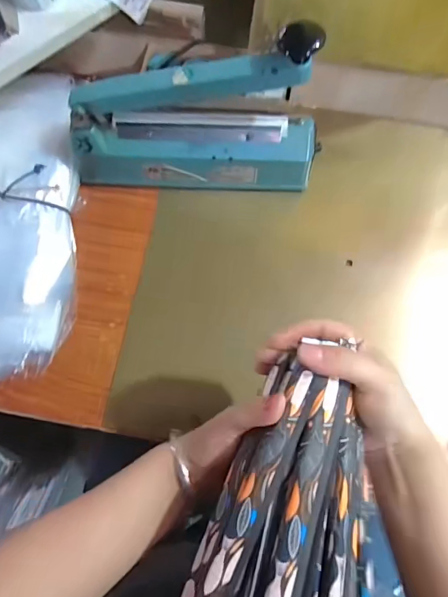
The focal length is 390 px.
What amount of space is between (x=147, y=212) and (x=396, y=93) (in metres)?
0.392

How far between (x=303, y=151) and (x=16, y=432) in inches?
24.43

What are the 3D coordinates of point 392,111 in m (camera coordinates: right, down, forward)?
(0.249, -0.278, 0.579)

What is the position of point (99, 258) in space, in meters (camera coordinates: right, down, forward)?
(-0.163, -0.052, 0.511)

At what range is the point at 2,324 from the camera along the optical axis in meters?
0.454

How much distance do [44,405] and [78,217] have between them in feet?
0.804

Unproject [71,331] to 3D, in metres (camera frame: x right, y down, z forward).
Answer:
(-0.185, 0.040, 0.475)

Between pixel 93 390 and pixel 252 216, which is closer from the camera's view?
pixel 93 390

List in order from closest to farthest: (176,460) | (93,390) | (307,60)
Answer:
1. (176,460)
2. (307,60)
3. (93,390)

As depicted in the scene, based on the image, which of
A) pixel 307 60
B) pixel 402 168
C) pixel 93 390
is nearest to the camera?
pixel 307 60

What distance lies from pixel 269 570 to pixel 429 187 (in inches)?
20.89

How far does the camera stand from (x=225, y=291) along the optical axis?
664 mm

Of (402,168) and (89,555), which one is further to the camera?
(402,168)

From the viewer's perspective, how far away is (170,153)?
0.485m

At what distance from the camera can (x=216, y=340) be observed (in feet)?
2.188

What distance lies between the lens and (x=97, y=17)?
0.478 meters

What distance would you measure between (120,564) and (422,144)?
0.622 metres

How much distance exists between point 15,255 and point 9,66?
0.715ft

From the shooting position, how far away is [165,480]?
310 millimetres

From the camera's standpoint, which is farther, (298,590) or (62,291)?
(62,291)

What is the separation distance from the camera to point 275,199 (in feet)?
2.130

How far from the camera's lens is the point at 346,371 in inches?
10.41

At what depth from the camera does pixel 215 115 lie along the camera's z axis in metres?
0.462
